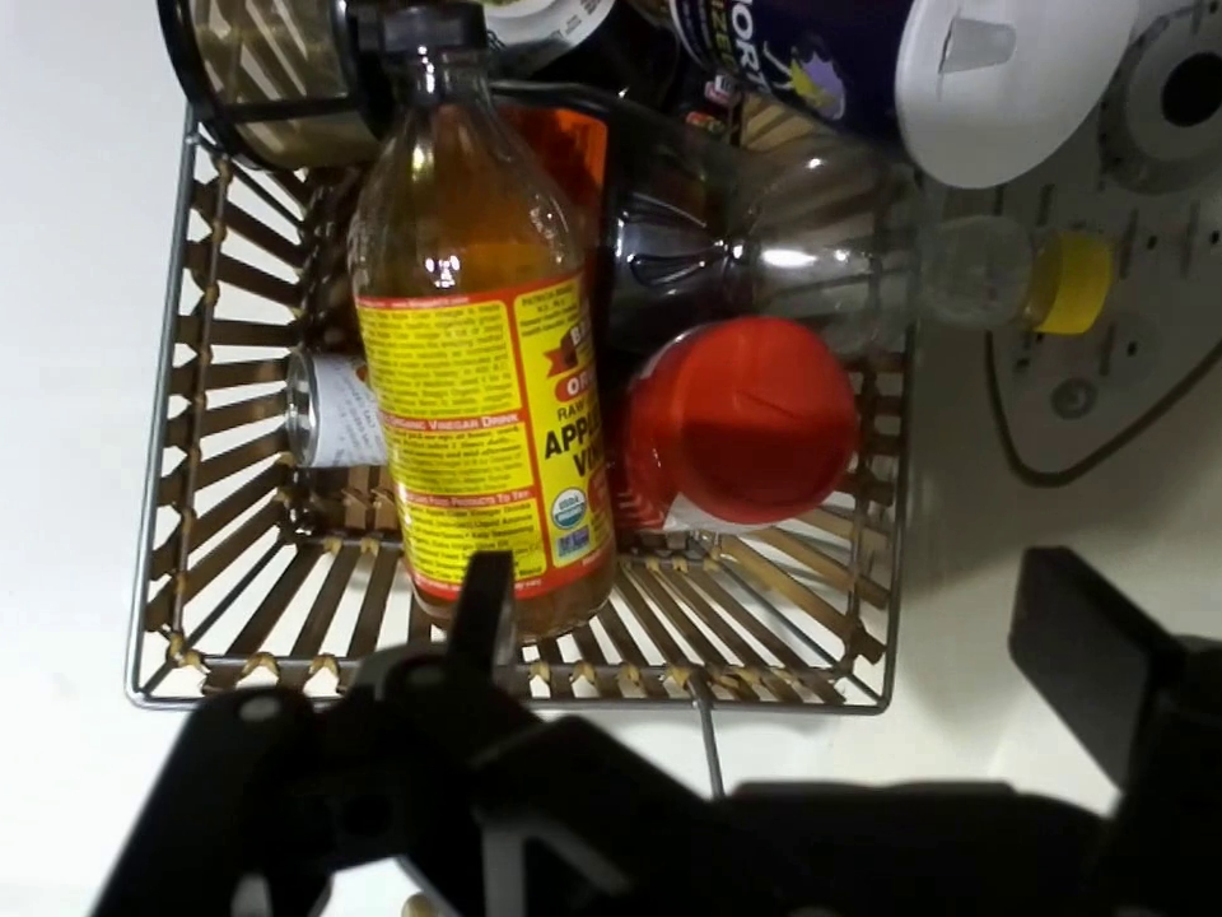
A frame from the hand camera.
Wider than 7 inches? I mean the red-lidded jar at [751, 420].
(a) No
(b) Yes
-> (a) No
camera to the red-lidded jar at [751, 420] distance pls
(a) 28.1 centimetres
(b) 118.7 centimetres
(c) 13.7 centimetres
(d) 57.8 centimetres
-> (a) 28.1 centimetres
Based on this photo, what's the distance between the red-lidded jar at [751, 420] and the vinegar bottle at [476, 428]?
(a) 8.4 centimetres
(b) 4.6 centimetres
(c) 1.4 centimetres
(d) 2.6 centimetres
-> (a) 8.4 centimetres
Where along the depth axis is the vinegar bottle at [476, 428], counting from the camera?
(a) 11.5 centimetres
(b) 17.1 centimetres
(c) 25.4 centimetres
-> (c) 25.4 centimetres
